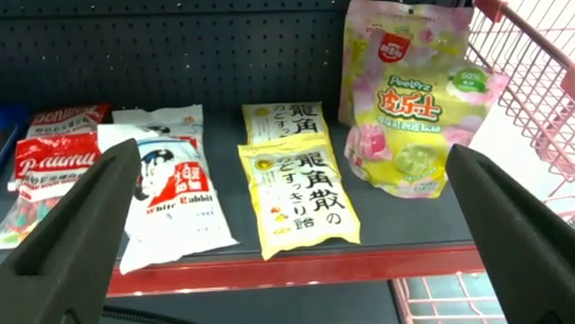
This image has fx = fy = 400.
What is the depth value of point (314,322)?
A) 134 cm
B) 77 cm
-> B
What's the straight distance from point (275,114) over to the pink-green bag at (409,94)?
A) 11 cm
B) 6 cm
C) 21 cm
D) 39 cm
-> C
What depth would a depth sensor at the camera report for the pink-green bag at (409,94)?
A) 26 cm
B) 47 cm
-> B
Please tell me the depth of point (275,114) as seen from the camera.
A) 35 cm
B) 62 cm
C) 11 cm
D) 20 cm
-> B
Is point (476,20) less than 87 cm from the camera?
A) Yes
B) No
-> A
